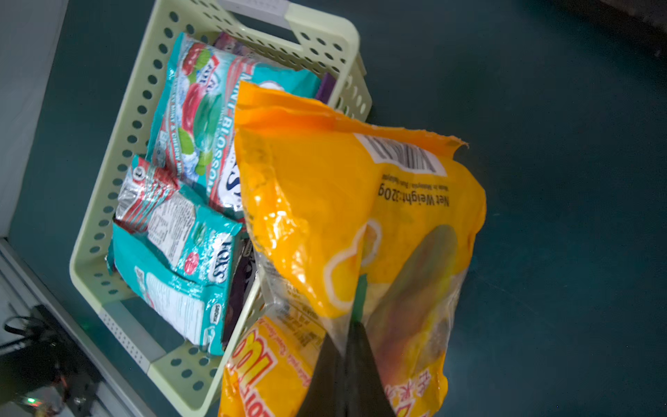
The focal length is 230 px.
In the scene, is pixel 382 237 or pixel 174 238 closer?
pixel 382 237

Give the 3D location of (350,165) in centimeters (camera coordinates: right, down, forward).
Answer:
(0.3, -1.3, 8.4)

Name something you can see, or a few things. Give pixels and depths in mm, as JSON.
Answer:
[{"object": "yellow bag", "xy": [324, 202], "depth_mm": 78}, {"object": "basket", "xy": [119, 152], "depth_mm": 234}, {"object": "yellow packet", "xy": [306, 216], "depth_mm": 76}]

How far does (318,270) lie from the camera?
0.07 metres

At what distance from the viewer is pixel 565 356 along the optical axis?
0.561ft

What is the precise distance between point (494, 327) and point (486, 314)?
0.01 meters

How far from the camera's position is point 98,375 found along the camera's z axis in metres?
0.34

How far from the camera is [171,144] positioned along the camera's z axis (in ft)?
0.74

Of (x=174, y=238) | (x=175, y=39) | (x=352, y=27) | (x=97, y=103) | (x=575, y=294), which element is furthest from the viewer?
(x=97, y=103)

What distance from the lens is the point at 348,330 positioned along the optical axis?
0.08 m

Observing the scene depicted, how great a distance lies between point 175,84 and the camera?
22.3 centimetres

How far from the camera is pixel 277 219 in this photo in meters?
0.08

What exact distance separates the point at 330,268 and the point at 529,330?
7.67 inches

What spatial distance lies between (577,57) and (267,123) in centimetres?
24.0

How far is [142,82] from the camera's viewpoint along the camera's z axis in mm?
224

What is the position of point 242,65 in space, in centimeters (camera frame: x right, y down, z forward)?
(-8.3, -10.7, 19.5)

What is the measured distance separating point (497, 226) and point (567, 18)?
16.1 cm

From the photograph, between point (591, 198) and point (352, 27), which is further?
point (591, 198)
